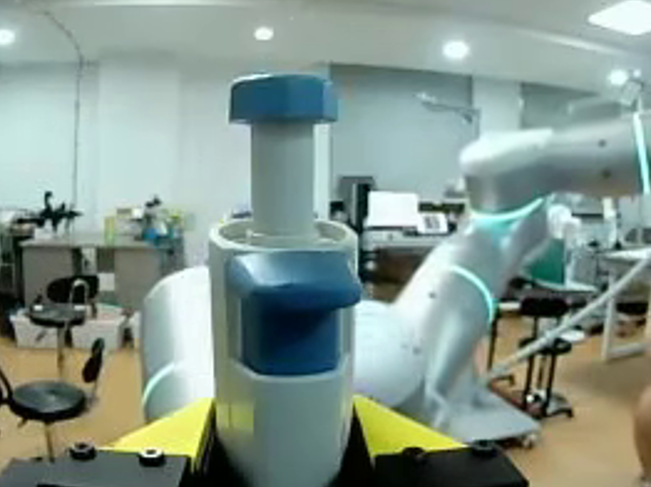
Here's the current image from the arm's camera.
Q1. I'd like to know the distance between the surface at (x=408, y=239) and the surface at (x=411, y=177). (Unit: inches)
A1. roughly 34.7 inches

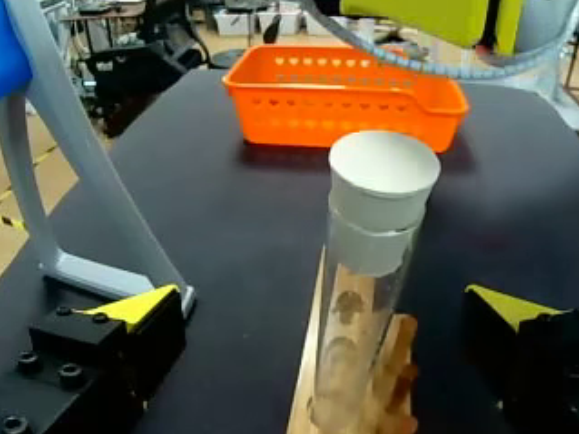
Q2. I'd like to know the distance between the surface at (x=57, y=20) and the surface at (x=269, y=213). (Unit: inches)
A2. roughly 185.4 inches

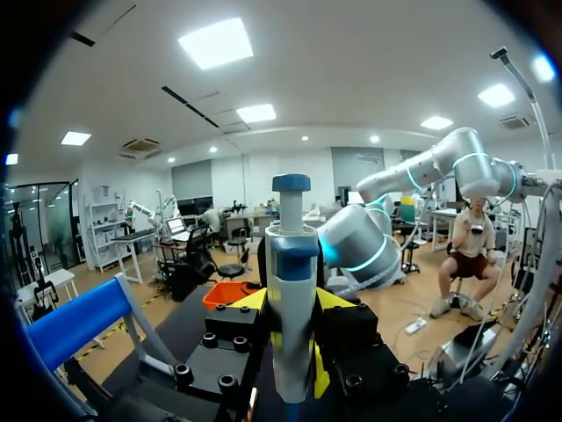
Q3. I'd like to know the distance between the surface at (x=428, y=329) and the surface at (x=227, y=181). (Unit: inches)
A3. roughly 224.6 inches

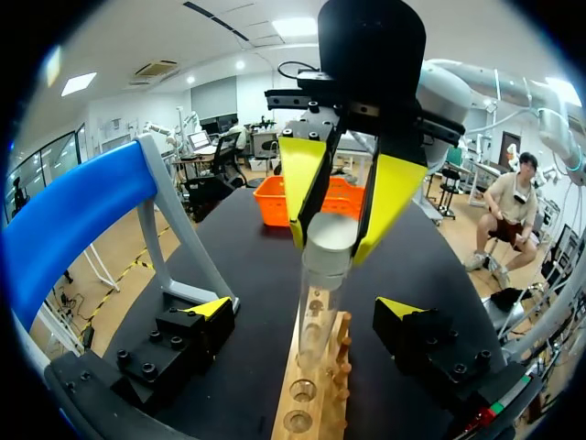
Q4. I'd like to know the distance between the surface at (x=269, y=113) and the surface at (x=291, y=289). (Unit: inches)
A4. roughly 210.9 inches

